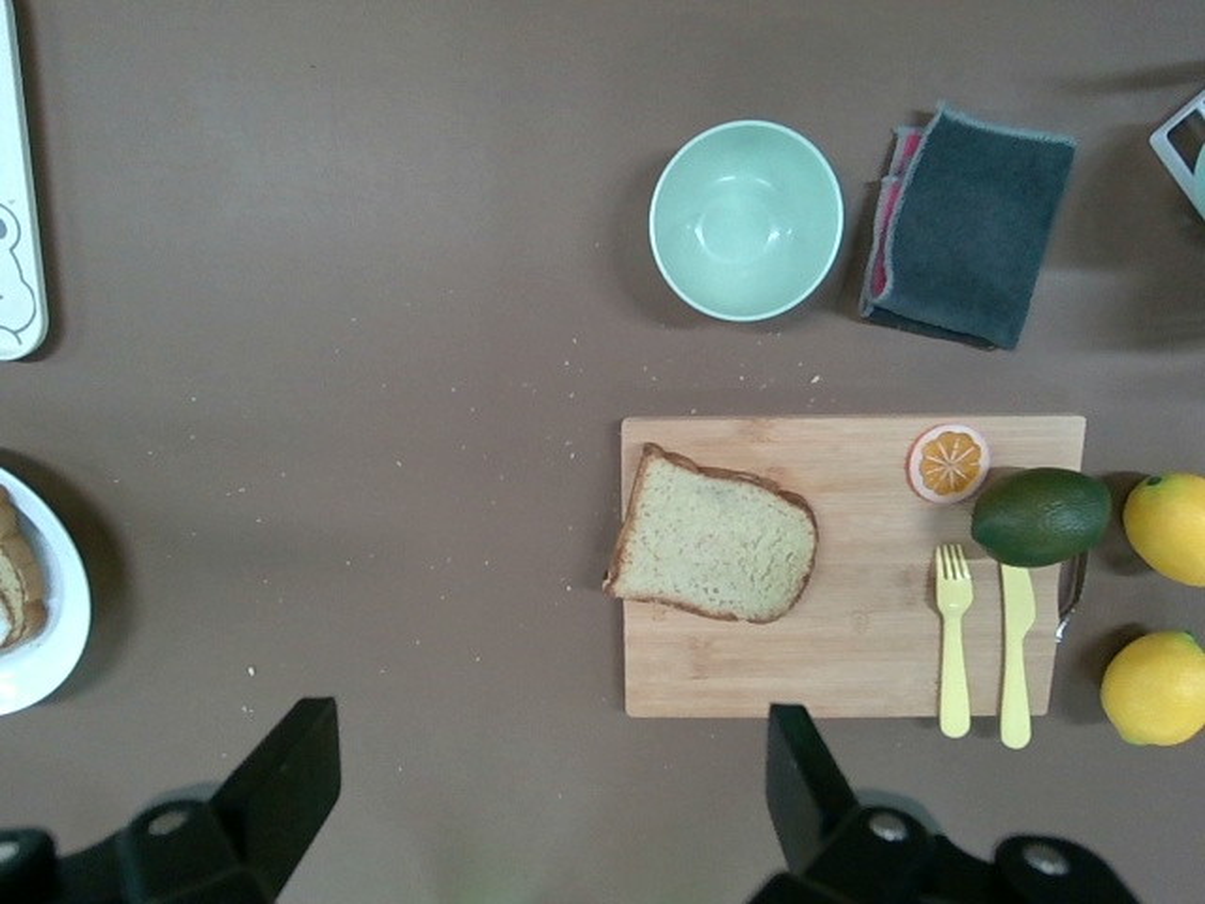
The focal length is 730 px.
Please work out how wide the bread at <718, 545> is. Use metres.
0.14
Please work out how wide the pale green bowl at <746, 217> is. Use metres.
0.12
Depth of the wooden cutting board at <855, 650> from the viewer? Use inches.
22
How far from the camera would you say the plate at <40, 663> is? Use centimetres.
57
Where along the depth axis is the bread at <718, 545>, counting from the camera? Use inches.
21
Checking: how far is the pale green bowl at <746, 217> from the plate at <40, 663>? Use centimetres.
63
